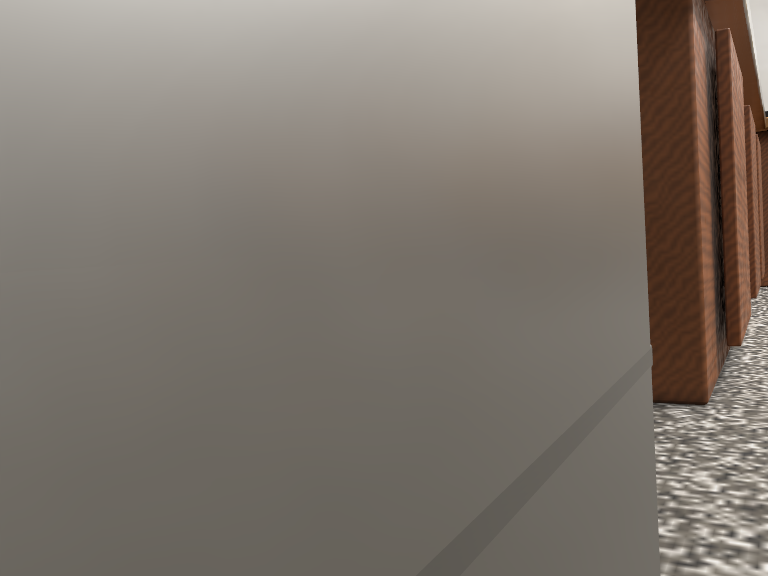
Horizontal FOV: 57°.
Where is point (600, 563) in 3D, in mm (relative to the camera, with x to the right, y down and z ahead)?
(109, 138, 354)

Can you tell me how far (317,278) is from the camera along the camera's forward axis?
146 mm

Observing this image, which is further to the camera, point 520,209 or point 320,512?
point 520,209

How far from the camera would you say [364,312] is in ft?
0.530

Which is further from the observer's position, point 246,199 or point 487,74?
point 487,74

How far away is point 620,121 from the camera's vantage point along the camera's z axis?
0.432 metres

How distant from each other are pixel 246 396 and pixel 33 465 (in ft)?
0.135

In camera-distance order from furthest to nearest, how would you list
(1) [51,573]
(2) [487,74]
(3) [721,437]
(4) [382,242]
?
(3) [721,437], (2) [487,74], (4) [382,242], (1) [51,573]

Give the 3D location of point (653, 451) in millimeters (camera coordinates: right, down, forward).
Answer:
(192, 117, 502)

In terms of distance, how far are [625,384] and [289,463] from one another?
33.0 cm

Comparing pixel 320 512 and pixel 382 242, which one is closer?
pixel 320 512

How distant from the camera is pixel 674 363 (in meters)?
1.401

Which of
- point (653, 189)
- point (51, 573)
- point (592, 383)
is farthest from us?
point (653, 189)

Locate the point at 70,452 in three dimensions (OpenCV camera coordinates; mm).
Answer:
(-42, 22, 94)

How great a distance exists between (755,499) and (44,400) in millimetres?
990

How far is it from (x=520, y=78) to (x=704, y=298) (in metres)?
1.252

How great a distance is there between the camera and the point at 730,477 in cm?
98.1

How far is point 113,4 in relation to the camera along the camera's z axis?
0.337 ft

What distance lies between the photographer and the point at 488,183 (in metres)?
0.233

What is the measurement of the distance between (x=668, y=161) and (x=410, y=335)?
1.341 metres

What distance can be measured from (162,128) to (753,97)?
3.207 meters

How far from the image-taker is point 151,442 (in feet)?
0.349

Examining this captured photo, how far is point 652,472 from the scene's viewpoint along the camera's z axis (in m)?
0.496
